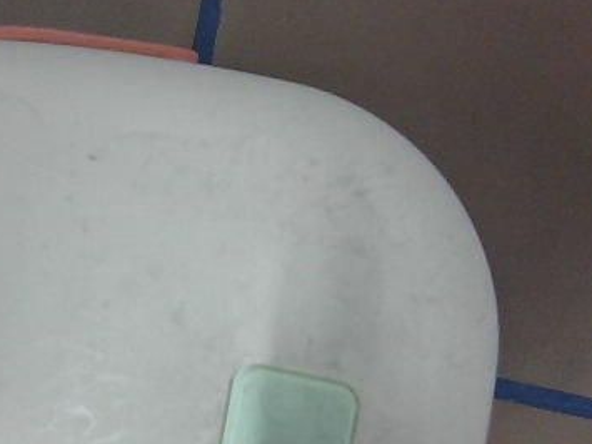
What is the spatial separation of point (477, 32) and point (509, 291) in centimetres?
11.8

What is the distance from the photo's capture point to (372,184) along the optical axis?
180mm

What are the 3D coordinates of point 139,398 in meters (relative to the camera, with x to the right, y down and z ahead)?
(-0.037, 0.041, 0.177)

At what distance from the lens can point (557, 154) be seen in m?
0.36

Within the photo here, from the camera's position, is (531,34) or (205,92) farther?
(531,34)

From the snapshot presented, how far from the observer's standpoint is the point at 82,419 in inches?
6.97

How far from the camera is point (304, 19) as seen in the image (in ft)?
1.17

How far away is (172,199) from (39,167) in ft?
0.10

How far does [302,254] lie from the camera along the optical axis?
0.581 feet

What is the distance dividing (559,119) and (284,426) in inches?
9.35

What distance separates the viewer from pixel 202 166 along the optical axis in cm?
17.6

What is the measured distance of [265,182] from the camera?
0.579 ft

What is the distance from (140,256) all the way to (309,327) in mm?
42

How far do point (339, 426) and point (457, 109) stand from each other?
21.6cm

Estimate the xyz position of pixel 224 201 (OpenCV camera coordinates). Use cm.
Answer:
(-1.6, -0.5, 17.6)

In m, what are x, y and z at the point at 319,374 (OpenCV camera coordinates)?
(0.005, 0.035, 0.178)

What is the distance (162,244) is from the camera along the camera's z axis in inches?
6.89

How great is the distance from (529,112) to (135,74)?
0.23 metres

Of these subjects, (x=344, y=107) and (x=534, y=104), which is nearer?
(x=344, y=107)

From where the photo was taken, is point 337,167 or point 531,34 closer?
point 337,167

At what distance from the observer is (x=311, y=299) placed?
17.8cm
